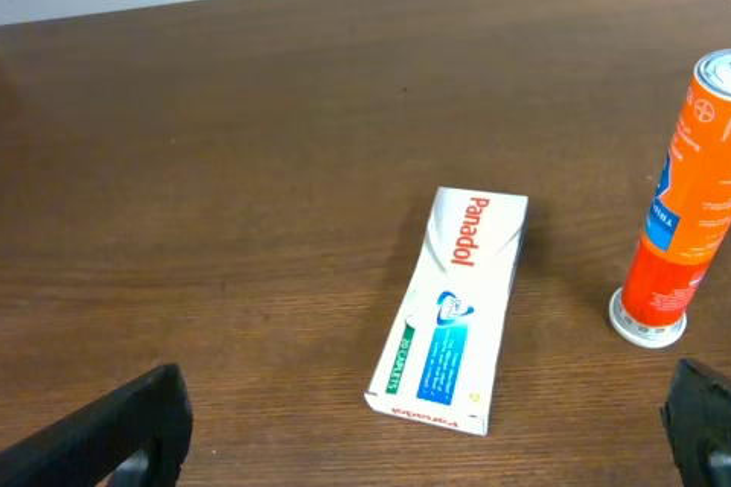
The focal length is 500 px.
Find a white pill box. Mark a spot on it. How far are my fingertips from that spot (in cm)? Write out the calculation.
Where the fingertips would meet: at (427, 389), depth ≈ 9.5 cm
White pill box: at (433, 381), depth ≈ 20.3 cm
Forward = object depth − fingertip depth = 20.3 − 9.5 = 10.8 cm
Right of the fingertips ≈ 0.1 cm
Down from the fingertips ≈ 3.5 cm
Straight-line distance = √(forward² + right² + down²) = √(10.8² + 0.1² + 3.5²) = 11.4 cm
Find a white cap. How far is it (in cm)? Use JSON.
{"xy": [652, 337], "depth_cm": 22.7}
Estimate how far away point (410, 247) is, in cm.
28.8
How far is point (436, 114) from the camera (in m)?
0.371
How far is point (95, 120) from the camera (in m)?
0.424
